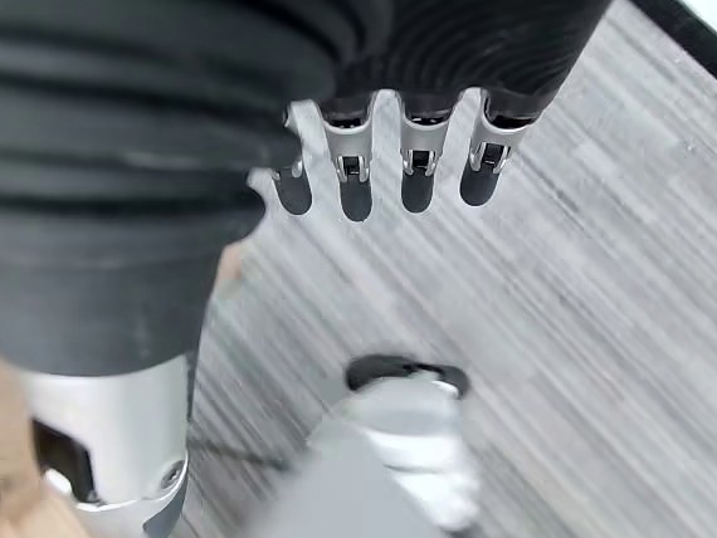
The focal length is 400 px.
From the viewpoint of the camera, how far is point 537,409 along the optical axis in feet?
1.90

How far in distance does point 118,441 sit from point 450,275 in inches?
23.03

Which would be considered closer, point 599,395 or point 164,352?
point 164,352

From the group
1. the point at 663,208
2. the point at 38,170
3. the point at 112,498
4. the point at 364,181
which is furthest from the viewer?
the point at 663,208

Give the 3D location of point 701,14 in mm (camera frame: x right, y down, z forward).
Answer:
(524, -388, 655)

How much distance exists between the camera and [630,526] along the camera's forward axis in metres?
0.53

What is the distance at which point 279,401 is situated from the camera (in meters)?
0.60

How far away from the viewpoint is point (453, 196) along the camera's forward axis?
0.67 m

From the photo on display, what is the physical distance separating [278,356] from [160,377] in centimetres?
55.4

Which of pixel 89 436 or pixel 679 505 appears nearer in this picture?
pixel 89 436

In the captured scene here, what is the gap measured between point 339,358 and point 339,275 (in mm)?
132

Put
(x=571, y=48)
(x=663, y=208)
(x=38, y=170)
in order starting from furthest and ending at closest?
(x=663, y=208), (x=571, y=48), (x=38, y=170)

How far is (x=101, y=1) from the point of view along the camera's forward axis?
40mm

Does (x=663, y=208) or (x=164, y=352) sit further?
(x=663, y=208)

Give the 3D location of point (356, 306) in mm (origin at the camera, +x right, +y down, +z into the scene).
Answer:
(-3, 59, 629)

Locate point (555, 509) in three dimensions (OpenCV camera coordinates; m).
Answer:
(0.272, 0.333, 0.545)

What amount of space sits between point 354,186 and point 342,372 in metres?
0.47

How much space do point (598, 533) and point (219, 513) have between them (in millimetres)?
529

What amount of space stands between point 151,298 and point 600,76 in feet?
2.71

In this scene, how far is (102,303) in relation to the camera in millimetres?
62

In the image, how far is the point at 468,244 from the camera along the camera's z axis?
0.65 metres

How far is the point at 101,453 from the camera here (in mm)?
83

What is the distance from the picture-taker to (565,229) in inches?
25.29
